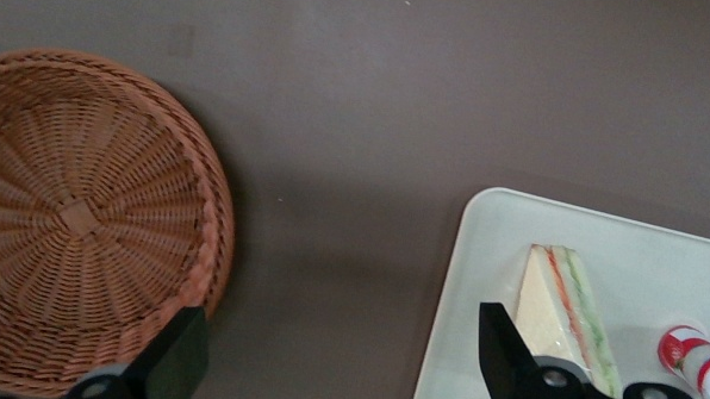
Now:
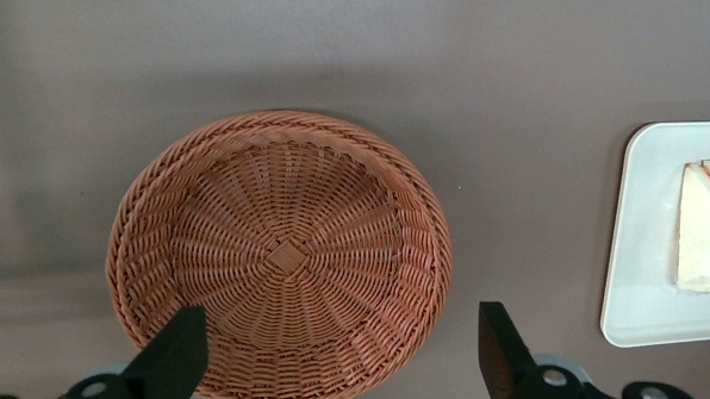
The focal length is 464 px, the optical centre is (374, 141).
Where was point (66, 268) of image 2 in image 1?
out of view
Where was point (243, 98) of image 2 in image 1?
[90, 50]
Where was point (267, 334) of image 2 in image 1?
[36, 299]
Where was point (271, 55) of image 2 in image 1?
[127, 17]
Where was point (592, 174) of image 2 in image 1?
[427, 227]
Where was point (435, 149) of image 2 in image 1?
[263, 152]
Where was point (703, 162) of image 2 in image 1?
[551, 247]
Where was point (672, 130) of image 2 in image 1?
[520, 202]
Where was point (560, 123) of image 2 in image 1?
[399, 161]
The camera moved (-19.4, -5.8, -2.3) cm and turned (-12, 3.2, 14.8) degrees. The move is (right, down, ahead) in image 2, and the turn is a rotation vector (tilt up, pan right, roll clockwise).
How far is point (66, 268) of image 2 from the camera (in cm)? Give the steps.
Match in image 1: out of view, so can't triangulate
Estimated depth ≈ 43.5 cm
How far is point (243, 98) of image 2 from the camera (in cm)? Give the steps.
Match in image 1: (90, 50)
Lens distortion: small
With the camera's turn undone = (90, 50) rotated by (12, -3.2, -14.8) degrees = (9, 27)
Disparity in x = 9 − 243 = -234 px
Pixels from centre = 9 − 374 = -365 px
Depth = (focal length × move right − pixels from centre × move ahead) ÷ disparity = (464 × (-19.4) − (-365) × (-2.3)) ÷ (-234) = (-9001.6 − 839.5) ÷ (-234) = -9841.1 ÷ (-234) = 42.1 cm
